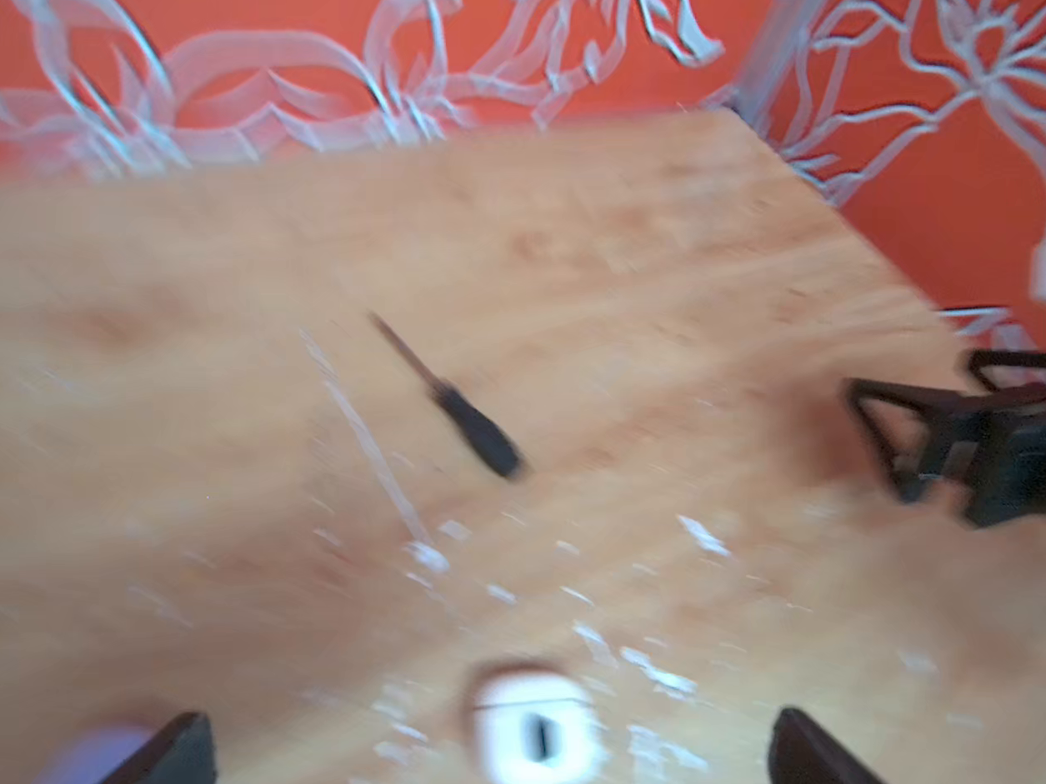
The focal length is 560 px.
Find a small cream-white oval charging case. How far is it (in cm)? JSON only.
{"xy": [536, 739], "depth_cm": 27.4}
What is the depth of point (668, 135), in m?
0.62
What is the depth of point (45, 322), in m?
0.34
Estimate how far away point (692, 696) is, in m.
0.30
